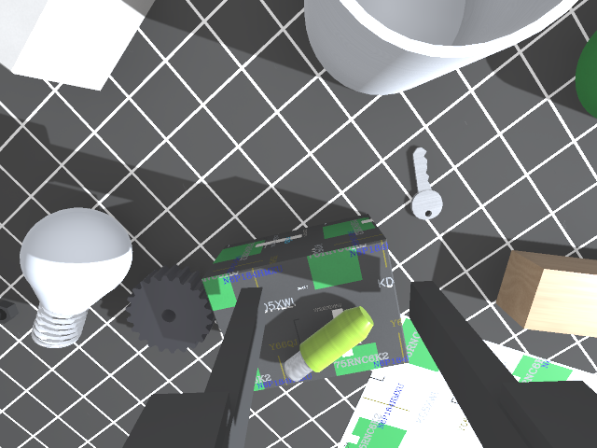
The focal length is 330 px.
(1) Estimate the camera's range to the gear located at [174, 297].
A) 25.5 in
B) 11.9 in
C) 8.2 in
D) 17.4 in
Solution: C
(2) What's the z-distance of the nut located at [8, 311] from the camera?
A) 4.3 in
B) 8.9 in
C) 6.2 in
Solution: B
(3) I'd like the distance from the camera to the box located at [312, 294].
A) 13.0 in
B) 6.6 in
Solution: B
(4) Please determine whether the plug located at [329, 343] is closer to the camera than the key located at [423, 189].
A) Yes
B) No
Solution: A
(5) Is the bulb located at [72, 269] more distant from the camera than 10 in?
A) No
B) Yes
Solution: A
